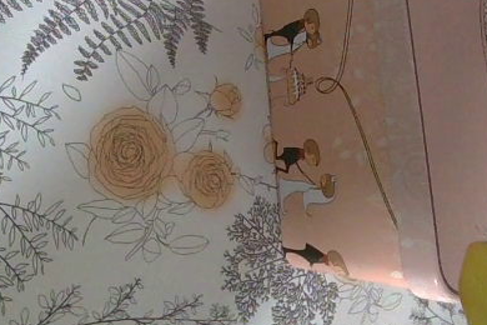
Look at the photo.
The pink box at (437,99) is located 5.5 in from the end effector's fingertips.
